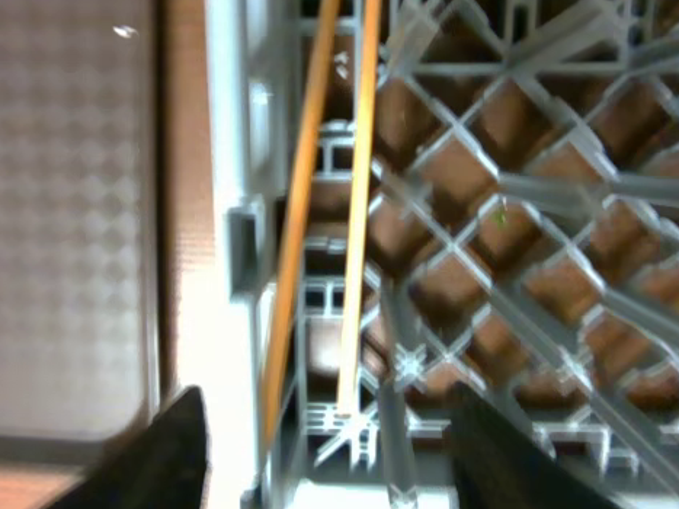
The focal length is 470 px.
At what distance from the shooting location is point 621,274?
0.234m

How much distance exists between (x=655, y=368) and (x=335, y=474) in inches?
6.50

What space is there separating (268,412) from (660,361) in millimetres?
189

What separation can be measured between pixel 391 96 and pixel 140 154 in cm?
12.7

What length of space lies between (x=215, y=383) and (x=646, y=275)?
0.224 metres

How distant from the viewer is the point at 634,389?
9.73 inches

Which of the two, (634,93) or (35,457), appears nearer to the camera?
(634,93)

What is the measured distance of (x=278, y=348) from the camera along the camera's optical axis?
0.174m

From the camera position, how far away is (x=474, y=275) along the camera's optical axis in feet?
0.735

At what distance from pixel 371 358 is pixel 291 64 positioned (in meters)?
0.150

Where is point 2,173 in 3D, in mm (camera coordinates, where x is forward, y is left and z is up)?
(236, 173, 41)

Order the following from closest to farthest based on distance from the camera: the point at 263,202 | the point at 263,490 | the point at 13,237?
the point at 263,202, the point at 263,490, the point at 13,237

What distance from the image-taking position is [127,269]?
0.245 meters

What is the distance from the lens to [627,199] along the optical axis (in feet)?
0.686

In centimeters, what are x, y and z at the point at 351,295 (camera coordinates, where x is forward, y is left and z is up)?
(22.2, -0.5, -1.9)

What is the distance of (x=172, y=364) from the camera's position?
25.8 cm

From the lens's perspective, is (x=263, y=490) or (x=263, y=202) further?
(x=263, y=490)

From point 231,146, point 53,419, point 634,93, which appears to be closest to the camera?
point 231,146

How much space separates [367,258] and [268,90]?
0.108 metres

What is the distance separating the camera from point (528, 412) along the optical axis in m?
0.251

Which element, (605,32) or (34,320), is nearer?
(605,32)

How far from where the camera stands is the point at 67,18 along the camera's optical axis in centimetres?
21.9

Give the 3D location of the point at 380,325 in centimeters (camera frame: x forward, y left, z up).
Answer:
(24.9, -2.1, -3.7)
